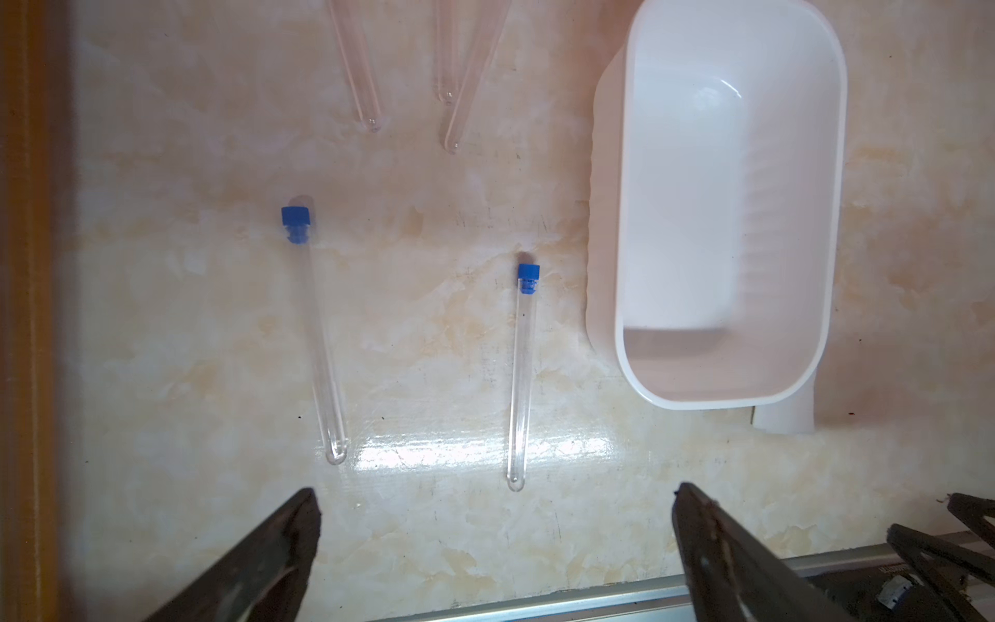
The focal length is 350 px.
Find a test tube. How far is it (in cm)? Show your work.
Location: (295, 214)
Edges: (294, 205), (338, 463)
Span in the image = √((338 − 294)² + (463 − 205)²) = 262 px
Real span ≈ 16.4 cm
Distance = focal length × real span ÷ span in the image = 350 × 16.4 ÷ 262 = 21.9 cm
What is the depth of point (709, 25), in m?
0.232
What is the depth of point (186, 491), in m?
0.226
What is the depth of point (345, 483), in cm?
24.5
